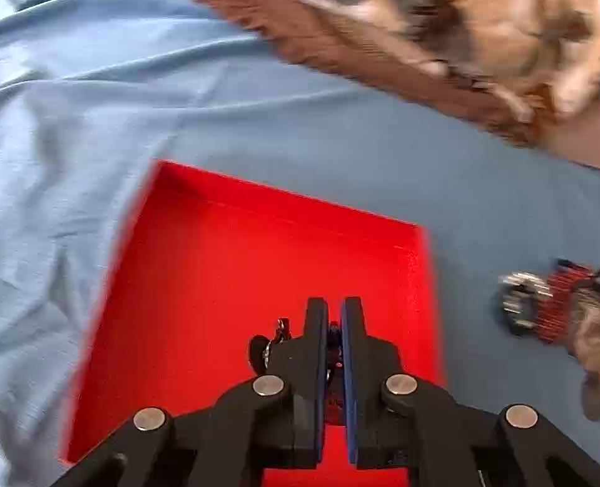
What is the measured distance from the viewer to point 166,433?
0.067 meters

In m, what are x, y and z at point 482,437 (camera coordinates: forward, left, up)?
(0.065, -0.036, -0.040)

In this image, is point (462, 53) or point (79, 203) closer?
point (79, 203)

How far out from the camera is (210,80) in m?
0.414

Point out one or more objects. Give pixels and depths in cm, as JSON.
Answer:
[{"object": "shallow red tray", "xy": [237, 264], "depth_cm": 29.8}]

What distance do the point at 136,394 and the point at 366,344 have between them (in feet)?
0.631

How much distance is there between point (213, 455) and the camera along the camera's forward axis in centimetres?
6.1

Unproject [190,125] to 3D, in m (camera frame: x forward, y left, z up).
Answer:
(0.365, 0.112, 0.117)

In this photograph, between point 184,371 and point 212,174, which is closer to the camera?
point 184,371

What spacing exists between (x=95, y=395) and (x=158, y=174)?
6.93 inches

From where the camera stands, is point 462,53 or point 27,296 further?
point 462,53

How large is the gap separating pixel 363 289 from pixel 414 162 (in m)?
0.196

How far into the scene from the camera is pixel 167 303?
26.5 centimetres

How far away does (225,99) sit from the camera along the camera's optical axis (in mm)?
402

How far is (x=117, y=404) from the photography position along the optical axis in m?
0.216

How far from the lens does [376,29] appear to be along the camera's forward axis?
0.441 metres

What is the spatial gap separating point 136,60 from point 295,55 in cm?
21.8

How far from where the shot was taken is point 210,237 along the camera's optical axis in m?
0.304
